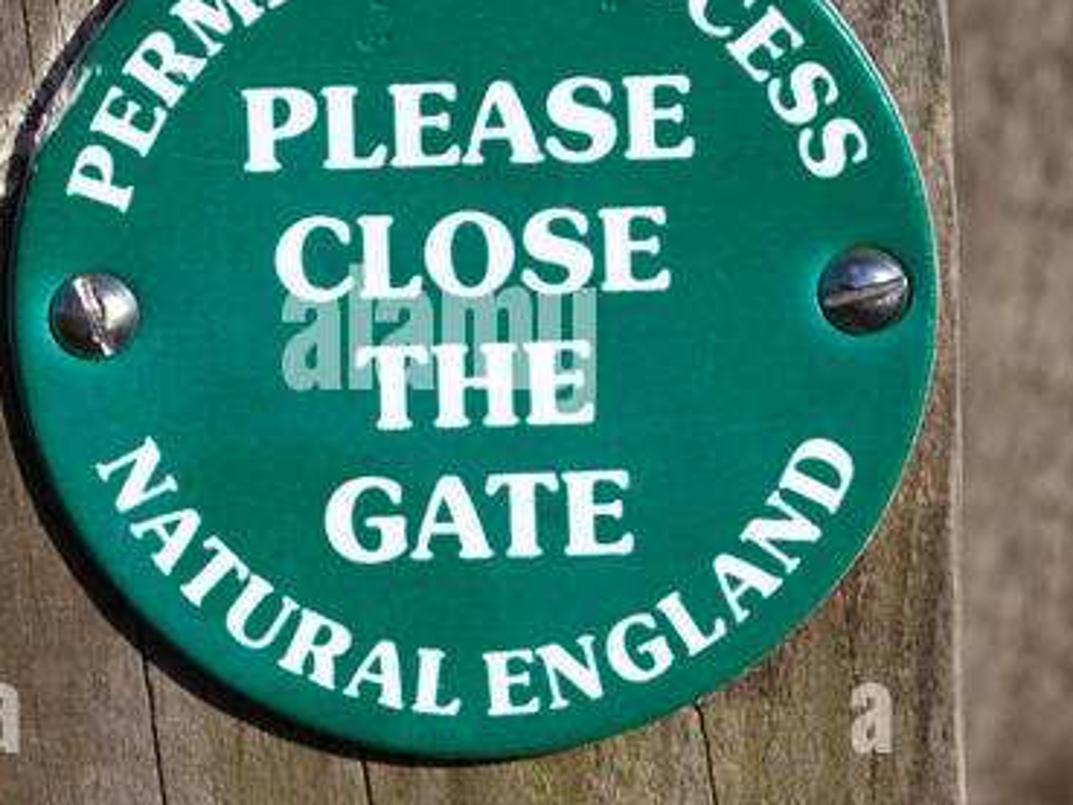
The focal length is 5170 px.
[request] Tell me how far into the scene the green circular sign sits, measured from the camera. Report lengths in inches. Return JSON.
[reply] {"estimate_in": 16.4}
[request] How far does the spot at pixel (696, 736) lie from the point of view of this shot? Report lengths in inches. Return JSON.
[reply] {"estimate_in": 16.6}
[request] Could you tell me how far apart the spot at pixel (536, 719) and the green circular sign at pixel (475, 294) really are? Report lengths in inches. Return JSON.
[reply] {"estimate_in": 1.4}
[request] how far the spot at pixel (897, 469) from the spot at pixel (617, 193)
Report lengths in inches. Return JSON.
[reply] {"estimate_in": 1.3}
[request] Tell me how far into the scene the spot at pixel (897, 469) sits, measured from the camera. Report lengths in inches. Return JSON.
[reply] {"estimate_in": 16.7}
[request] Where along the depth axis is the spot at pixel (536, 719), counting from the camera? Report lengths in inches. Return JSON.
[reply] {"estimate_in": 16.4}
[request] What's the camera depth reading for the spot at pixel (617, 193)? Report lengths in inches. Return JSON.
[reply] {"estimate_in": 16.5}
